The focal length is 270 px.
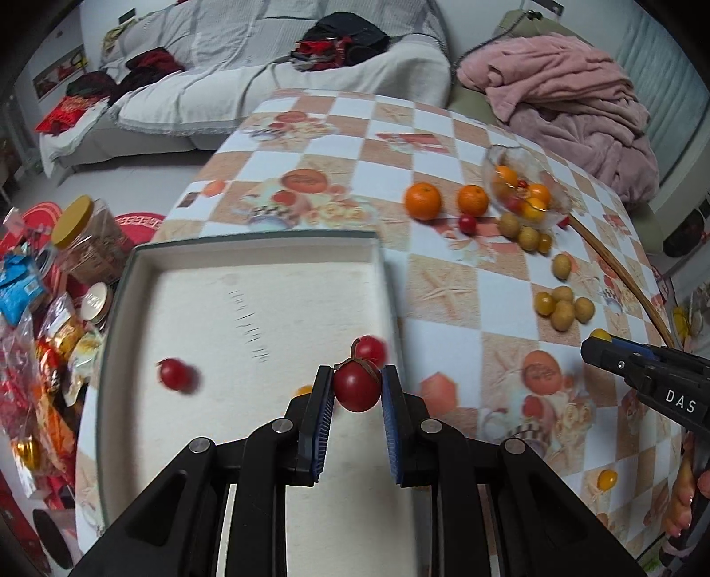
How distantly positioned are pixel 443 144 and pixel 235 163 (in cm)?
28.6

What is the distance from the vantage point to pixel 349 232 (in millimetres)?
197

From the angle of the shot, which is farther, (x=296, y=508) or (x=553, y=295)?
(x=553, y=295)

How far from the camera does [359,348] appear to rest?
0.172 metres

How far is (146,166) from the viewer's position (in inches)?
42.89

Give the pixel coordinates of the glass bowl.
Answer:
(524, 156)

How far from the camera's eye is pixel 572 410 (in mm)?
180

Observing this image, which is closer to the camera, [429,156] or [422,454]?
[422,454]

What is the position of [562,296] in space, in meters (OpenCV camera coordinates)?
(0.199, -0.006, 0.212)

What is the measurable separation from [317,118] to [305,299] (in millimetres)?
307

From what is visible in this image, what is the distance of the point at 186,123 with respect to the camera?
0.747 meters

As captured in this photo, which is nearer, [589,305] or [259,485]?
[259,485]

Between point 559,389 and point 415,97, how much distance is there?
77.5cm

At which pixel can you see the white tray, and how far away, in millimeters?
(249, 242), 194 millimeters

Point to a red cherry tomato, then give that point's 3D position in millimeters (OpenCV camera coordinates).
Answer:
(357, 391), at (0, 35, 105)

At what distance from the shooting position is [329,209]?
0.253 m

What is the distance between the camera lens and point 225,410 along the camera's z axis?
0.158 meters

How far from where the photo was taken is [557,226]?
28.9cm

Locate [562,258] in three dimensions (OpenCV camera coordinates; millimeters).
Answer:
(221, -48, 233)

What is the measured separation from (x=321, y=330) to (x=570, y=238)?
0.345 metres
